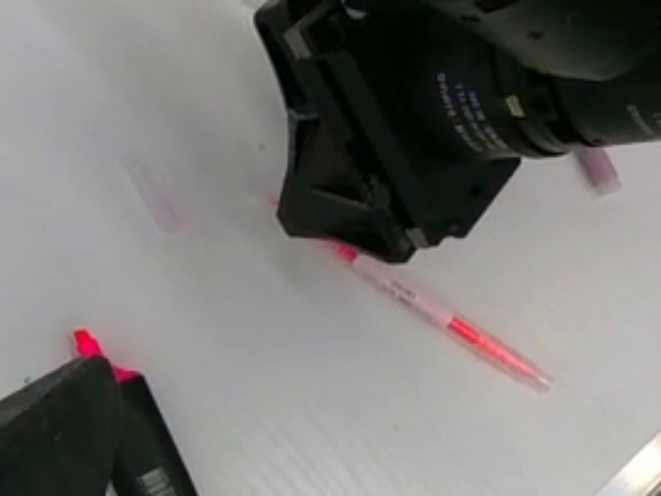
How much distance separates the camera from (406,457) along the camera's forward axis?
389 mm

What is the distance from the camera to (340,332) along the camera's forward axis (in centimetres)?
40.3

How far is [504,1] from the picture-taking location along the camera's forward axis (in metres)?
0.20

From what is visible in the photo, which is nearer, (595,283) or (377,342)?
(377,342)

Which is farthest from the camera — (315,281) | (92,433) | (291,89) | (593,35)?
(315,281)

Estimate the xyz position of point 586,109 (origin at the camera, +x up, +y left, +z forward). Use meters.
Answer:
(0.039, -0.071, 0.262)

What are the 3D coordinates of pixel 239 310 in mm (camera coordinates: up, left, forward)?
(-26, 37, 398)

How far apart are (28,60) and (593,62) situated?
0.28m

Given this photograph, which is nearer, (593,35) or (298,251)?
(593,35)

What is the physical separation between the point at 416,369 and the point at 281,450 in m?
0.07

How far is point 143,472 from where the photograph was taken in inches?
13.98

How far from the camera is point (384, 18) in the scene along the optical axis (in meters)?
0.30

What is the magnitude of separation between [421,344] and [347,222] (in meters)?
0.07

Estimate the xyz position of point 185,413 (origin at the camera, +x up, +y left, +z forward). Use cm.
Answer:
(-6.5, 5.6, 37.9)

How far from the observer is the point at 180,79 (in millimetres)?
432

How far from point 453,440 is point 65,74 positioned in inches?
8.93

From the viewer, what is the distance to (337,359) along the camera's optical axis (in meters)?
0.40

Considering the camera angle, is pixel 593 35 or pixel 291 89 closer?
pixel 593 35

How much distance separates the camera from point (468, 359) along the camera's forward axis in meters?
0.41

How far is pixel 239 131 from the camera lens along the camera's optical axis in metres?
0.43

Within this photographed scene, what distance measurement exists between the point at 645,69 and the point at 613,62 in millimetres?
25

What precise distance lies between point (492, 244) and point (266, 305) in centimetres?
10.8

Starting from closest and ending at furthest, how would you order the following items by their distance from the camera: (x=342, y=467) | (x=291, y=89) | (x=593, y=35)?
(x=593, y=35) < (x=291, y=89) < (x=342, y=467)
